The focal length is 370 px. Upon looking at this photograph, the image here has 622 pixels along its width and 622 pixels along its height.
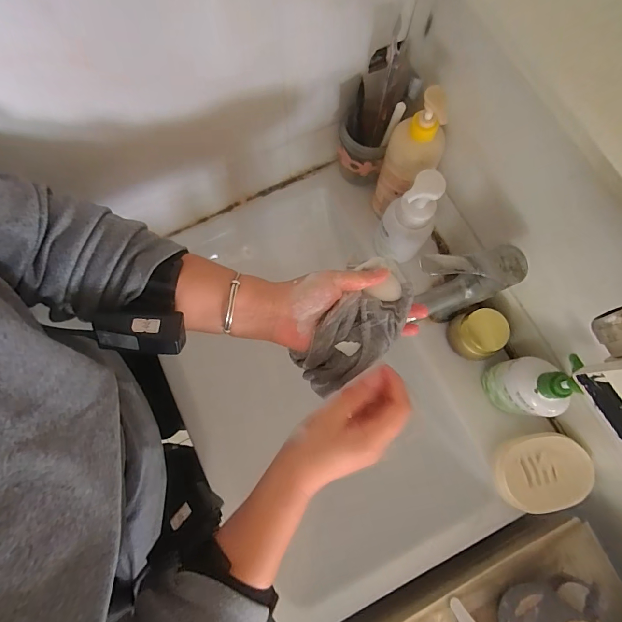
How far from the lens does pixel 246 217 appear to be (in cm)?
61.3

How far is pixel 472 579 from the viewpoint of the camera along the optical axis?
455 millimetres

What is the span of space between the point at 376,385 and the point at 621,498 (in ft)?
1.272

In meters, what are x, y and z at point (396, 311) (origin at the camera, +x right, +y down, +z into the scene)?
(0.084, 0.001, 0.364)

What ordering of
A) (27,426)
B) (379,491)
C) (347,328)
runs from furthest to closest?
(379,491), (347,328), (27,426)

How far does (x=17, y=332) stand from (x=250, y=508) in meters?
0.215

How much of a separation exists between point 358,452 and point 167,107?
15.43 inches

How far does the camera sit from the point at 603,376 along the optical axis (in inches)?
9.48

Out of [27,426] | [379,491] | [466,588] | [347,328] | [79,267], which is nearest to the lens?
[27,426]

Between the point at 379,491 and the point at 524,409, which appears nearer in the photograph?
the point at 524,409

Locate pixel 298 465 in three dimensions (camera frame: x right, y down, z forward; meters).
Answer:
(-0.010, 0.129, 0.313)

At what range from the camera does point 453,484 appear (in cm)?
52.7

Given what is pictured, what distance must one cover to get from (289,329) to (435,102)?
0.927 feet

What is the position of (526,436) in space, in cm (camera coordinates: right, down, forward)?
(28.4, 16.5, 49.1)

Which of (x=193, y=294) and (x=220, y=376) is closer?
(x=193, y=294)

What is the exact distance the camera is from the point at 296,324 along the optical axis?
0.354 m

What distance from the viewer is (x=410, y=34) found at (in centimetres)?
42.8

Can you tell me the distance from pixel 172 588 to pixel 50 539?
118 millimetres

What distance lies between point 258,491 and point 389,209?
374 millimetres

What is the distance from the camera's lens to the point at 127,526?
0.354 m

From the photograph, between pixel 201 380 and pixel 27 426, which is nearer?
pixel 27 426

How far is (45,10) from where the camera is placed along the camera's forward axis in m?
0.274

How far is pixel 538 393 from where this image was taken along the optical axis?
43.6 centimetres
